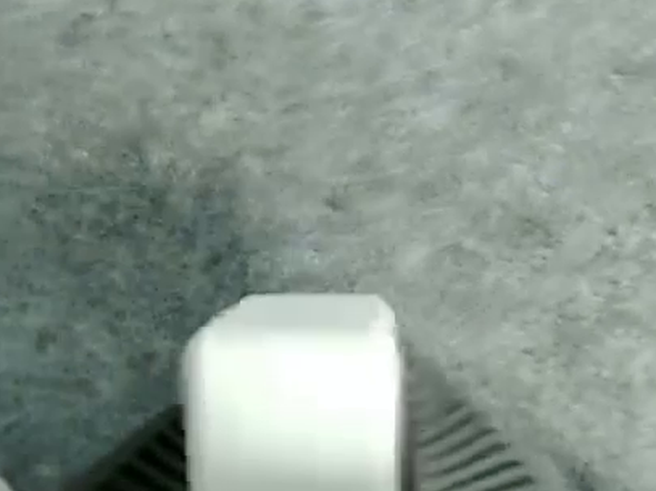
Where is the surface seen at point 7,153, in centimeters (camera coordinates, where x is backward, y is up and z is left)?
(-16.4, 2.1, 7.2)

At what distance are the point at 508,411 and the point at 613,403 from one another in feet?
0.057

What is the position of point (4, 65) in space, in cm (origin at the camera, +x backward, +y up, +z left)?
(-16.8, 4.1, 7.4)

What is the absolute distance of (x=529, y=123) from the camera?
13.6cm

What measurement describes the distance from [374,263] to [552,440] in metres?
0.044

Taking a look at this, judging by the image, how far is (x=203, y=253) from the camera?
0.148 m

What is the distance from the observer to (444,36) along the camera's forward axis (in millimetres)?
144

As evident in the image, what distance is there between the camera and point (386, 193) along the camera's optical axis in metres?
0.140

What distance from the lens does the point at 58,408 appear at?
0.150 m

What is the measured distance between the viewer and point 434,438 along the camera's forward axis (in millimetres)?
102

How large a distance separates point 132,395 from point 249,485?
0.074 meters

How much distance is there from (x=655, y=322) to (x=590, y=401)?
1.7cm

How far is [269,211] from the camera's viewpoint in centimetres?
14.5

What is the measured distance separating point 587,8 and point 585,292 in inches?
2.08

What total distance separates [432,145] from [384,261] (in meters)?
0.024

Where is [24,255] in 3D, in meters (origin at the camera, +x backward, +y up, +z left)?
(-0.159, -0.002, 0.066)

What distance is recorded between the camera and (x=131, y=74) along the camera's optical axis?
0.525 feet

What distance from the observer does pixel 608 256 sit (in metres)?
0.128
